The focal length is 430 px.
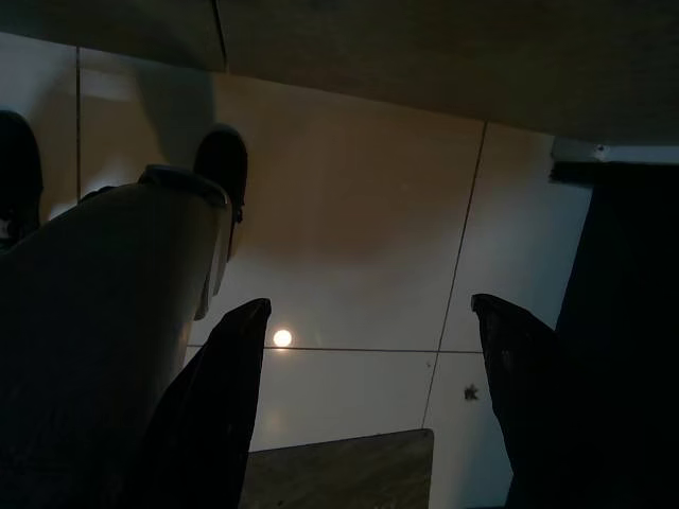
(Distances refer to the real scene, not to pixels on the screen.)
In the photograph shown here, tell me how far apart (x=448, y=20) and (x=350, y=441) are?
0.74 metres

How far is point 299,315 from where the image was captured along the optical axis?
0.70 meters

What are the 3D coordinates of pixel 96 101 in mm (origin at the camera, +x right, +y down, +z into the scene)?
(-314, -177, 546)

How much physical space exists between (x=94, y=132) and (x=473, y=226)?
0.60 meters

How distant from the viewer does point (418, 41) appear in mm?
322

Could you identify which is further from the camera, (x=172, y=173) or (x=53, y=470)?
(x=172, y=173)

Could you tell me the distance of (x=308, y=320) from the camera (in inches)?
27.80

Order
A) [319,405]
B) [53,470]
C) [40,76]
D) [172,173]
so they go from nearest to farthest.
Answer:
[53,470]
[172,173]
[40,76]
[319,405]

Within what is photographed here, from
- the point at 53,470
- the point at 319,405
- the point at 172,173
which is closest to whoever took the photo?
the point at 53,470

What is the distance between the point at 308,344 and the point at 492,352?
2.107 ft

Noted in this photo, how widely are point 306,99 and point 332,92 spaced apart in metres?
0.04

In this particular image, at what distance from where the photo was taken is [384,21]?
0.957 feet

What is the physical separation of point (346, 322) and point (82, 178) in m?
0.45

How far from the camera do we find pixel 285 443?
74.9 centimetres

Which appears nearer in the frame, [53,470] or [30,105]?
[53,470]

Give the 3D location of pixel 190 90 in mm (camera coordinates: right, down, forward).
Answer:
(-200, -198, 567)

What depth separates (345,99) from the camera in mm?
621

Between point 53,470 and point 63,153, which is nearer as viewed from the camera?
point 53,470

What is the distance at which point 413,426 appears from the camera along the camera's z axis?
0.82 metres

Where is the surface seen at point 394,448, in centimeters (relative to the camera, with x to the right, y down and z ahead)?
(10.4, 40.7, 82.6)

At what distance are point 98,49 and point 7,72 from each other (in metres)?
0.12

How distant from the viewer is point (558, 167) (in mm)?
765

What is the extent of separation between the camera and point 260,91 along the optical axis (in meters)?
0.59
